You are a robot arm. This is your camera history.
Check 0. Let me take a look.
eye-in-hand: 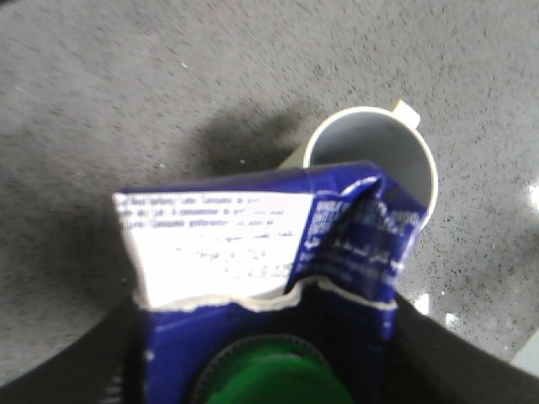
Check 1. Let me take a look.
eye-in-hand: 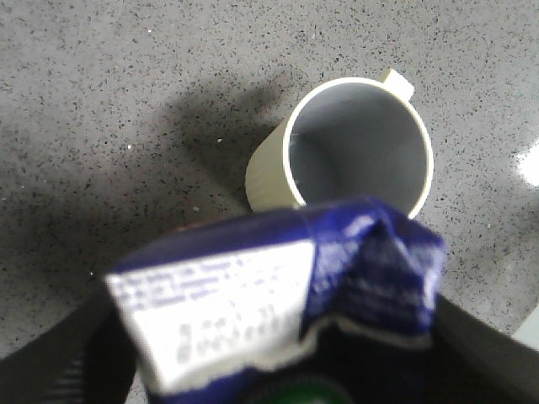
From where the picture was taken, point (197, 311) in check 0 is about 77 mm away.
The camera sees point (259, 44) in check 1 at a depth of 318 mm.
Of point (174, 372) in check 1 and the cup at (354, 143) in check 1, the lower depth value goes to point (174, 372) in check 1.
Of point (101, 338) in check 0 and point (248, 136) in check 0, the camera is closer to point (101, 338) in check 0.
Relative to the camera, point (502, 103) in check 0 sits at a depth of 382 mm.
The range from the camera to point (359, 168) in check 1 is 267 mm.
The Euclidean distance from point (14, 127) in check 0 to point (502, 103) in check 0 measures 403 mm.
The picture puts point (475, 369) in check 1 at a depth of 67 mm.
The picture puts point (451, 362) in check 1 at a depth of 74 mm.
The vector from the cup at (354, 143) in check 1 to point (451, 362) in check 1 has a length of 201 mm.
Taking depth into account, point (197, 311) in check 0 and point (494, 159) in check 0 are 363 mm apart.
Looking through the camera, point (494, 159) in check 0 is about 369 mm away.
